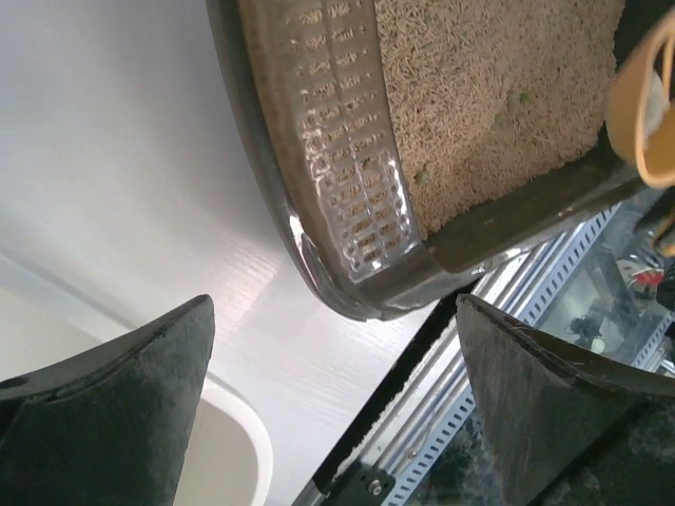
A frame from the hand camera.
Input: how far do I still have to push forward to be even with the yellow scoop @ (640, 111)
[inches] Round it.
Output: Roughly 3 inches ahead of the tips.
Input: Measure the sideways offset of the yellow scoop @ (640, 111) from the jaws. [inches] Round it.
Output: About 5 inches right.
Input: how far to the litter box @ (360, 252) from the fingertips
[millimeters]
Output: I estimate 79 millimeters.
